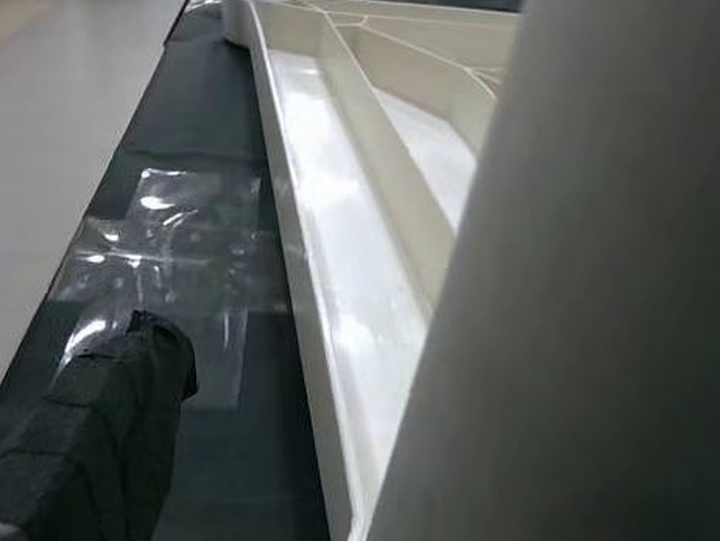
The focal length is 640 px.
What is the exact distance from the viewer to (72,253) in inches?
9.45

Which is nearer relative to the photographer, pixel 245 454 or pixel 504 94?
pixel 504 94

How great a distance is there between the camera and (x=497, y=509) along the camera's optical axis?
0.212 ft

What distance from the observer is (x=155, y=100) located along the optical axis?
14.26 inches

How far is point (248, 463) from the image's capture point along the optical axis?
0.165m

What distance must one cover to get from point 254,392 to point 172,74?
0.900 ft

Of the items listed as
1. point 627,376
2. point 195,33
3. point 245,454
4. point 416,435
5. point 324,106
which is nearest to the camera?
point 627,376

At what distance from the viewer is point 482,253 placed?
0.215 ft

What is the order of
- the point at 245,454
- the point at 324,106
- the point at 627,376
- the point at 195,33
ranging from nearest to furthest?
the point at 627,376
the point at 245,454
the point at 324,106
the point at 195,33

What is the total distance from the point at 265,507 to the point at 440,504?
9.4 cm

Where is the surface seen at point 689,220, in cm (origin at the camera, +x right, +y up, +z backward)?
(2.5, 0.4, -4.9)

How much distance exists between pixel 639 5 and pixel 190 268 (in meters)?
0.207

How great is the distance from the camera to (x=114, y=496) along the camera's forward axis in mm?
74

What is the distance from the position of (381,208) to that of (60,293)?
0.127m

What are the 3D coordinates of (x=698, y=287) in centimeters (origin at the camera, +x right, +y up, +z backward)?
(2.6, -0.1, -4.9)

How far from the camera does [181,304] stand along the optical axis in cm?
21.9

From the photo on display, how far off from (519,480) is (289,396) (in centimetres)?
13.2

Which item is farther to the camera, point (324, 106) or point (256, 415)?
point (324, 106)

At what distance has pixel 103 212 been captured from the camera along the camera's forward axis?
0.264m

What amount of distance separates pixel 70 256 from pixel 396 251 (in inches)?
4.81

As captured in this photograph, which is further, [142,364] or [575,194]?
[142,364]

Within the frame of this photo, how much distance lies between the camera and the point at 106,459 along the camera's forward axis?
0.072m

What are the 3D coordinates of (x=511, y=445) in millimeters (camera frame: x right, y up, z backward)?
(15, -17, -63)
